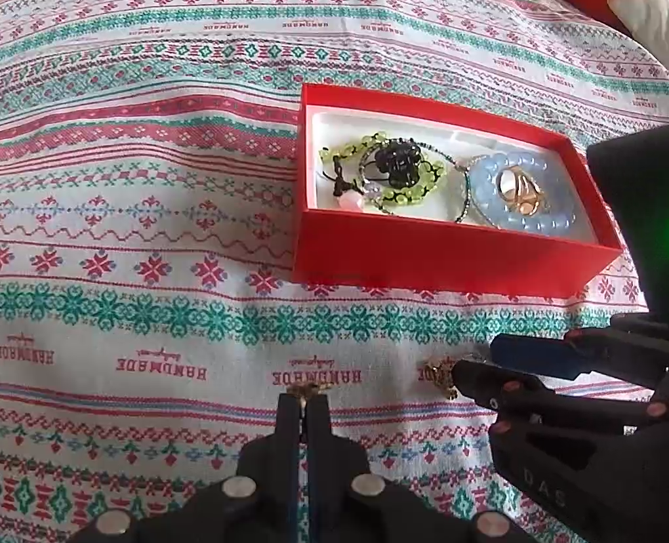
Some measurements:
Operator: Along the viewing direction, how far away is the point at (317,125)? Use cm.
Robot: 20.3
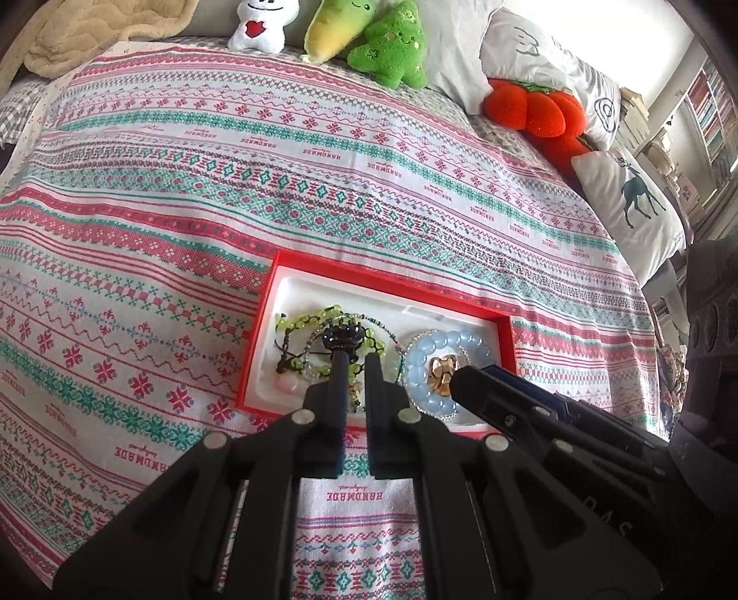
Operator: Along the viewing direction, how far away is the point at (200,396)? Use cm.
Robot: 14.8
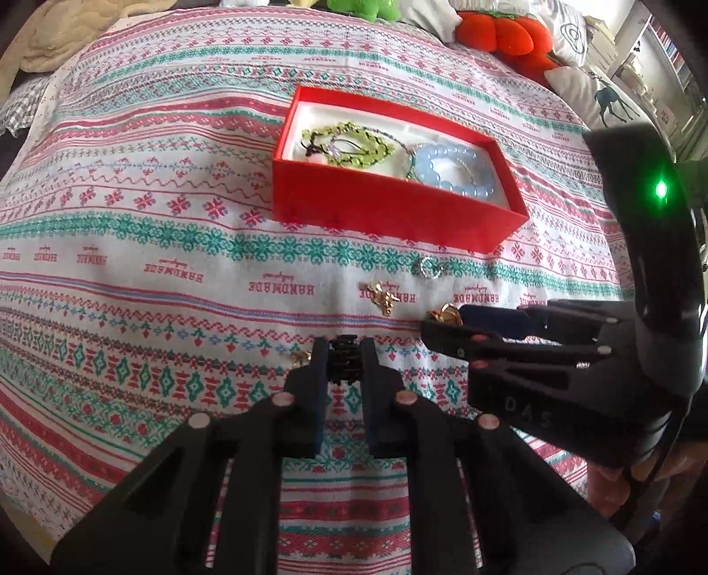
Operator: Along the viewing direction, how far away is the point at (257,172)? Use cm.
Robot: 18.4
